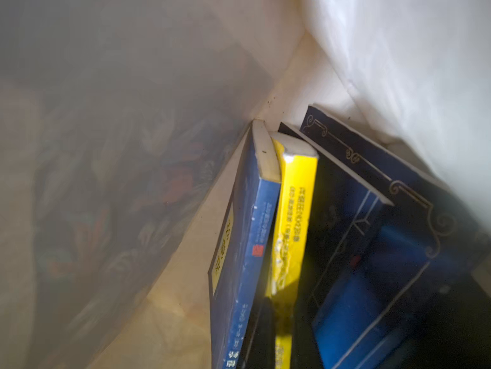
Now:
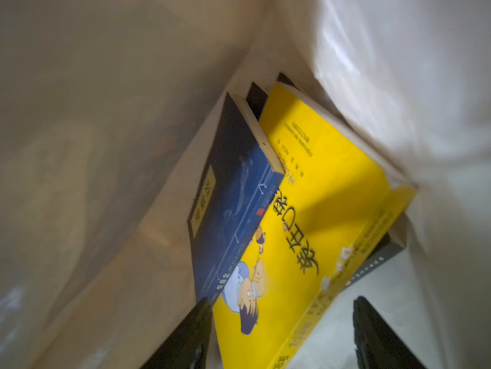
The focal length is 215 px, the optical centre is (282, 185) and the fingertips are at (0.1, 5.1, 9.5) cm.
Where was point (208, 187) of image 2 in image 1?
[228, 228]
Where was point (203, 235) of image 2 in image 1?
[221, 291]
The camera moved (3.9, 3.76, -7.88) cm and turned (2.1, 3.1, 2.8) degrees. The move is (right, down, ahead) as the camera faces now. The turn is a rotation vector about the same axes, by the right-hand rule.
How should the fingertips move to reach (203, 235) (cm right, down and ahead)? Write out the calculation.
Match in image 1: (221, 291)
Lens distortion: small
Corrected for the turn = (221, 291) rotated by (-2.1, -3.1, -2.8) degrees = (213, 306)
Disparity in y = 306 − 235 = 71 px
Pixels from centre = 306 − 185 = 121 px
Depth = (focal length × move down − pixels from centre × move ahead) / disparity = (215 × 3.76 − 121 × (-7.88)) / 71 = (808.4 − (-953.48)) / 71 = 1761.88 / 71 = 24.8 cm
Right of the camera ≈ -9.1 cm
Down from the camera ≈ 5.4 cm
Offset = (right, down, depth) − fingertips = (-9.1, 5.4, 24.8) − (0.1, 5.1, 9.5) = (-9.2, 0.3, 15.3) cm
Would closing now pinch that exact spot? no
